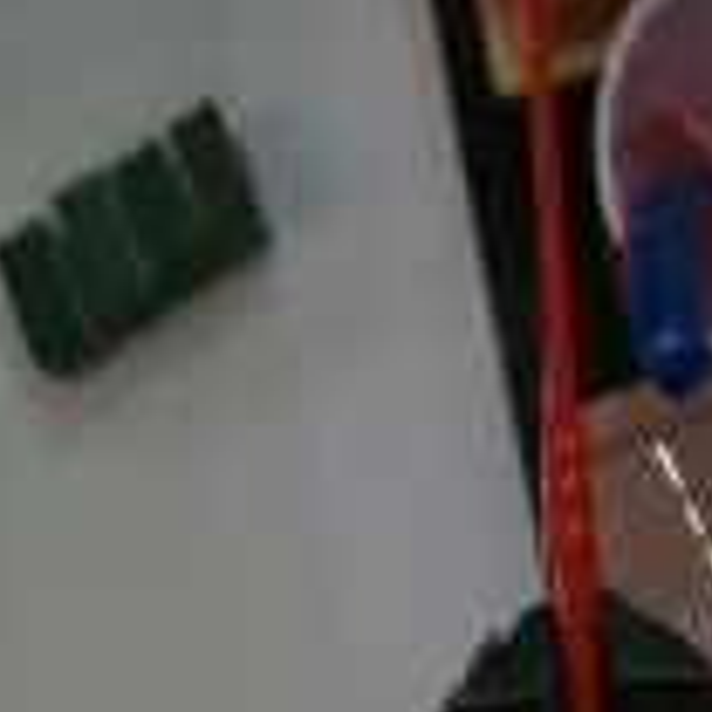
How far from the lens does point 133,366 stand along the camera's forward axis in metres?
0.442

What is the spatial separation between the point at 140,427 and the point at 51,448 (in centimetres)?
3.5

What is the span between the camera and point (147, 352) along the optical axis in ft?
1.451

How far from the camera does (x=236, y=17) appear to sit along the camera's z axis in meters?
0.461

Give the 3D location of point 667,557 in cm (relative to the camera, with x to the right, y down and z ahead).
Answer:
(12.3, 5.9, 40.9)

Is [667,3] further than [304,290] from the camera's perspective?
No

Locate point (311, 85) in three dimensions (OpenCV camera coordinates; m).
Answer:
(-0.016, -0.081, 0.454)

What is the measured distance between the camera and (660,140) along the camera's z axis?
402mm

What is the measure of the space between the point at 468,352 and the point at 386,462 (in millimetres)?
46

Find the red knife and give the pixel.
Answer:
[571, 516]

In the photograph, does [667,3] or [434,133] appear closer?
[667,3]

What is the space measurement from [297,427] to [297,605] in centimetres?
5.3

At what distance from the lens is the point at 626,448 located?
418 mm

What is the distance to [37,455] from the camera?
1.442 feet

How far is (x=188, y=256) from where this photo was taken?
41.5 cm

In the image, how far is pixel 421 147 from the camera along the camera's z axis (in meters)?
0.445

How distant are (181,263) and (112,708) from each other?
13.0 cm
